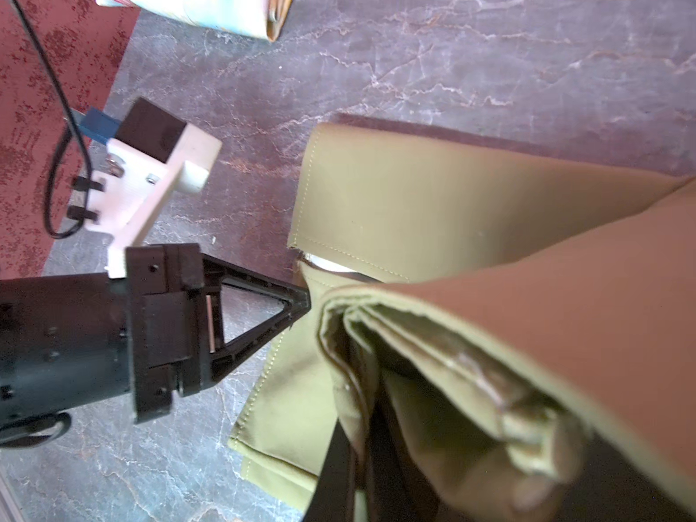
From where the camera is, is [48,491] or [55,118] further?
[55,118]

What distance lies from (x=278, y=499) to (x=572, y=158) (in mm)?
278

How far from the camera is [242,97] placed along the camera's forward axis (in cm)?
26.6

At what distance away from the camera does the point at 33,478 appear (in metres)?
0.330

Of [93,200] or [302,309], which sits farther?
[302,309]

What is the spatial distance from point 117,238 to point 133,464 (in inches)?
9.30

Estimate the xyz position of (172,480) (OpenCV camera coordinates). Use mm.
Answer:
(-145, 169, 255)

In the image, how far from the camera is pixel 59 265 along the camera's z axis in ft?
1.159

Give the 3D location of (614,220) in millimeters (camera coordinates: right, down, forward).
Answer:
(129, -19, 141)

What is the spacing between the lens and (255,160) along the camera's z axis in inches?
9.96

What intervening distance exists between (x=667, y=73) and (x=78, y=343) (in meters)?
0.303

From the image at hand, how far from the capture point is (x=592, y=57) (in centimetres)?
16.3

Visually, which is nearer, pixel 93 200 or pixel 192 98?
pixel 93 200

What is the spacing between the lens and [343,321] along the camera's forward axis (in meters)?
0.077

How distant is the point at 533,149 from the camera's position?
17.1cm

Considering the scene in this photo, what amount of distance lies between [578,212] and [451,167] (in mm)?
68

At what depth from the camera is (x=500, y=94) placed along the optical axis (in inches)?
7.11
